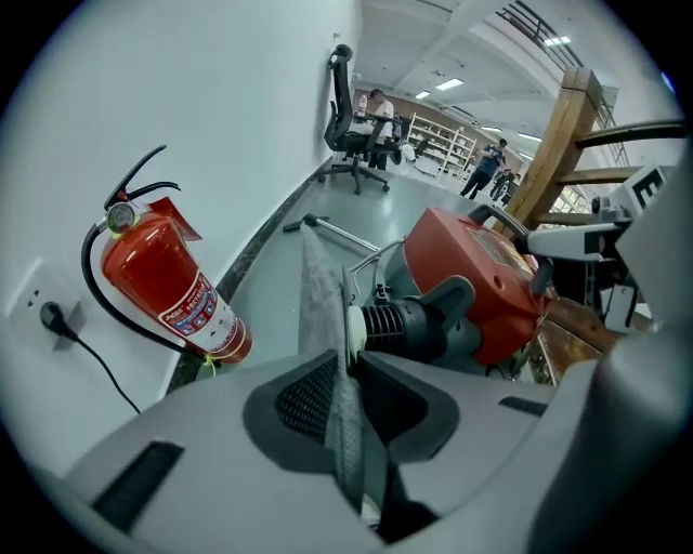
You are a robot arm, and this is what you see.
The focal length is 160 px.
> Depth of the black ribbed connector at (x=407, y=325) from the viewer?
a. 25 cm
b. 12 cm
b. 12 cm
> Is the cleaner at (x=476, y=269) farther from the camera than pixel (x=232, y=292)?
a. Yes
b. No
b. No
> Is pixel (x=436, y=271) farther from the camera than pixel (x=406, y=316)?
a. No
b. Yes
b. Yes
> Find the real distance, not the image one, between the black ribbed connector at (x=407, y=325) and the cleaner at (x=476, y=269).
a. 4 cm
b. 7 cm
b. 7 cm
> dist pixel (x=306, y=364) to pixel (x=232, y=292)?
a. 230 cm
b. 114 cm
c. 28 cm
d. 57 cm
d. 57 cm
